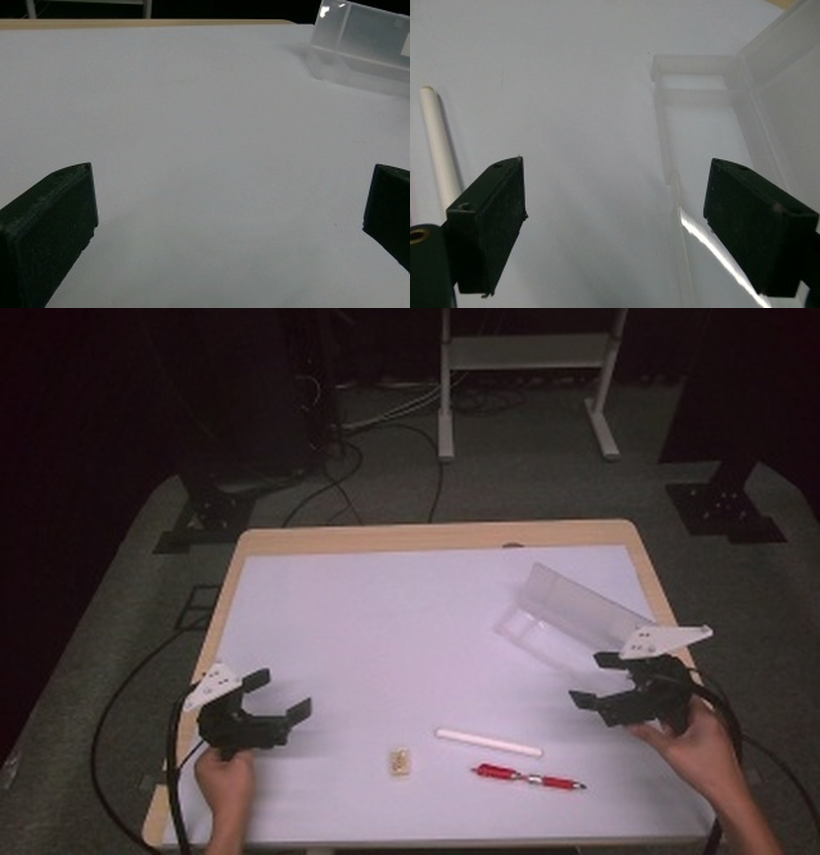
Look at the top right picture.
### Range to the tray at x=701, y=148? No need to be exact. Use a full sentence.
The tray at x=701, y=148 appears at a camera distance of 221 mm.

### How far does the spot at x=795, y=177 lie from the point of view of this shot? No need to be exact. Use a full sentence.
In this image, the depth of the spot at x=795, y=177 is roughly 212 mm.

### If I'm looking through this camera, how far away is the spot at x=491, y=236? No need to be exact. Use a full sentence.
The distance from the camera to the spot at x=491, y=236 comes out to 69 mm.

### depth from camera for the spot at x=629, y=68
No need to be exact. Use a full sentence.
The distance between the lens and the spot at x=629, y=68 is 264 mm.

